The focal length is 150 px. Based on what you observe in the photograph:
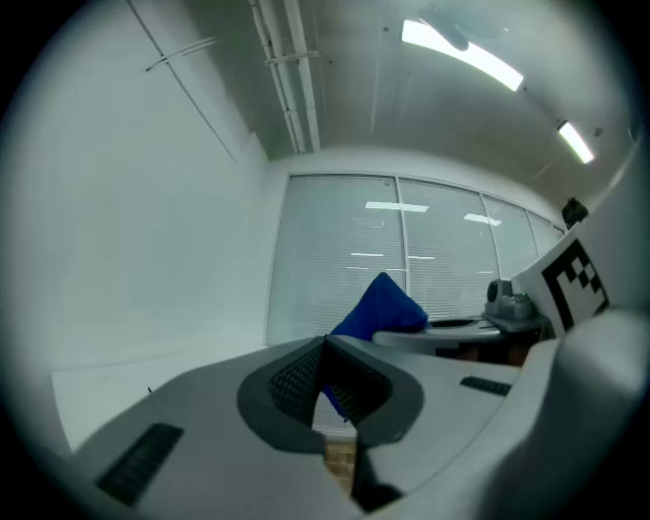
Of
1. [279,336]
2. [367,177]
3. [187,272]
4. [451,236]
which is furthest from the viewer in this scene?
[367,177]

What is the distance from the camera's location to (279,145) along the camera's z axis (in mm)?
1686

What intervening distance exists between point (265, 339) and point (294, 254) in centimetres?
73.8

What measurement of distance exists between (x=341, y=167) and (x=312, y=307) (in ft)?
4.800

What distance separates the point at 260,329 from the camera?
1102mm

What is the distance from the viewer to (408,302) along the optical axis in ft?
0.341

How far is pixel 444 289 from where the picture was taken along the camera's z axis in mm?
1138

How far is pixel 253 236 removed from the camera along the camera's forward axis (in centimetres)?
132.4

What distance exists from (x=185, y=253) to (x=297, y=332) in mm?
931

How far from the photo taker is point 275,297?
1198 millimetres

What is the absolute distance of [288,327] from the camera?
1.127m

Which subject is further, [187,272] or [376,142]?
[376,142]

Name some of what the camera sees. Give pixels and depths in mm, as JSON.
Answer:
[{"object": "cloth", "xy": [383, 305], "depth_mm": 114}]

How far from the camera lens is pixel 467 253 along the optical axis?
1.212 metres

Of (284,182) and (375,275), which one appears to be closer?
(375,275)

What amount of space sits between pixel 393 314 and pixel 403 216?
1.487 metres

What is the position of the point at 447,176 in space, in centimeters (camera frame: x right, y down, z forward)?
(150.2, -104.2, 147.2)

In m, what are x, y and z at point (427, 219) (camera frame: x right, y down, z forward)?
(0.989, -0.394, 1.327)
